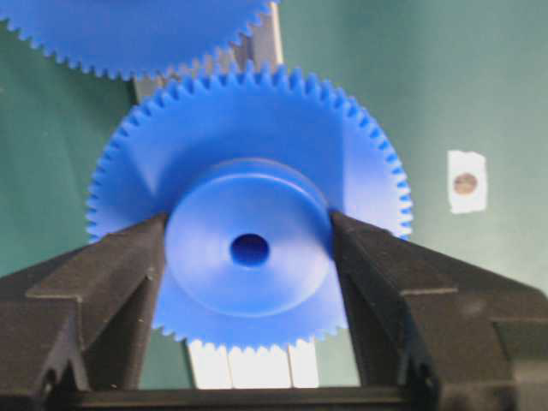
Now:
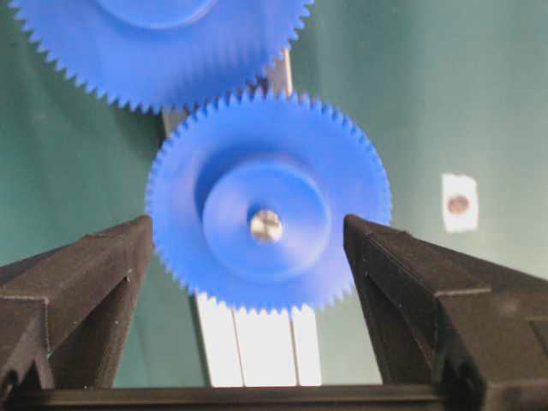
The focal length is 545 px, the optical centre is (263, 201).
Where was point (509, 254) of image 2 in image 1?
[519, 238]
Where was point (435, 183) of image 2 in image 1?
[441, 161]
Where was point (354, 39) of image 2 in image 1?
out of view
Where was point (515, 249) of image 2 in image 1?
[526, 232]
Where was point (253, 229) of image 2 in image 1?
moved
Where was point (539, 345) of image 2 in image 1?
on the gripper
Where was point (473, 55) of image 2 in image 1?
[486, 14]
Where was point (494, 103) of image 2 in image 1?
[508, 69]
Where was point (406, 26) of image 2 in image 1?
out of view
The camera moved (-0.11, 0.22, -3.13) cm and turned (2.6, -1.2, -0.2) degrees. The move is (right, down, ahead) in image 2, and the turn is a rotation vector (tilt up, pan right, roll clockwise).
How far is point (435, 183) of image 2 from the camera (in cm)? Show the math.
Same point in image 1: (441, 161)
Lens distortion: small
Corrected for the turn = (441, 161) rotated by (-2.6, 1.2, 0.2) degrees = (453, 186)
Parallax in x = 453 − 435 = 18 px
Pixels from centre = 453 − 263 = 190 px
Depth = (focal length × move right − pixels from centre × move ahead) / parallax = (545 × (-0.11) − 190 × (-3.13)) / 18 = (-59.95 − (-594.7)) / 18 = 534.75 / 18 = 29.7 cm
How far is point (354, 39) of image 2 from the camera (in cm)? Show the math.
Same point in image 1: out of view, so can't triangulate
Depth by eye ≈ 26.9 cm
